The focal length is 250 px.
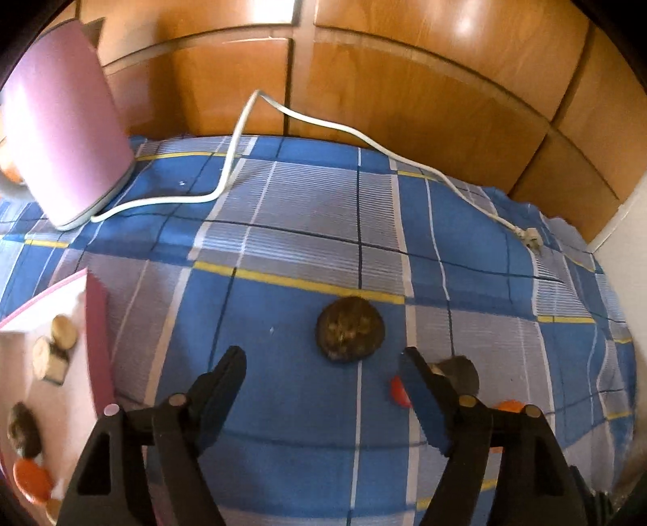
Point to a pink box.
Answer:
(97,344)

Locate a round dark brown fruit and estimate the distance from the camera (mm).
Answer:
[350,334], 142 mm

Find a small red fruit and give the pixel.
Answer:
[398,392]

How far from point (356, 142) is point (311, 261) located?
0.193 m

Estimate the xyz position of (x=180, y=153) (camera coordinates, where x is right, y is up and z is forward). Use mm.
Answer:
(-175, 159, 243)

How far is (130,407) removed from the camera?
0.108 m

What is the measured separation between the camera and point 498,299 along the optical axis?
0.200 m

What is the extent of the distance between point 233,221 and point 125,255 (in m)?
0.104

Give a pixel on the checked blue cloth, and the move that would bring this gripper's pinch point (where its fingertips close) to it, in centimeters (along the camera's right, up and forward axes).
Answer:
(282, 404), offset (-2.2, -3.8, 0.2)

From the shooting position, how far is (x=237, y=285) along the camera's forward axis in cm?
16.7

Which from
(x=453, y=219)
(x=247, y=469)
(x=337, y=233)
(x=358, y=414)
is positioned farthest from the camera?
(x=453, y=219)

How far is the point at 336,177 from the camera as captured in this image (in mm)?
247

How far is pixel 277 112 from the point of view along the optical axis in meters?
0.268

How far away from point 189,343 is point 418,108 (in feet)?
1.151

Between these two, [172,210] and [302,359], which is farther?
[172,210]

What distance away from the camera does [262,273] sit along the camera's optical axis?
176 millimetres

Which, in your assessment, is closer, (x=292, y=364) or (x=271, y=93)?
(x=292, y=364)

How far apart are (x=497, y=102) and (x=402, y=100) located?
0.460 ft

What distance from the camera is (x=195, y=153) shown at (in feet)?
0.802

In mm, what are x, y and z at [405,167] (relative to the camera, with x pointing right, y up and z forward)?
(98, 132, 255)

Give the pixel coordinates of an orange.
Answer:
(507,404)

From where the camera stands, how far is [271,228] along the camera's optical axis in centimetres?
20.0

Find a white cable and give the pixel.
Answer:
(242, 121)
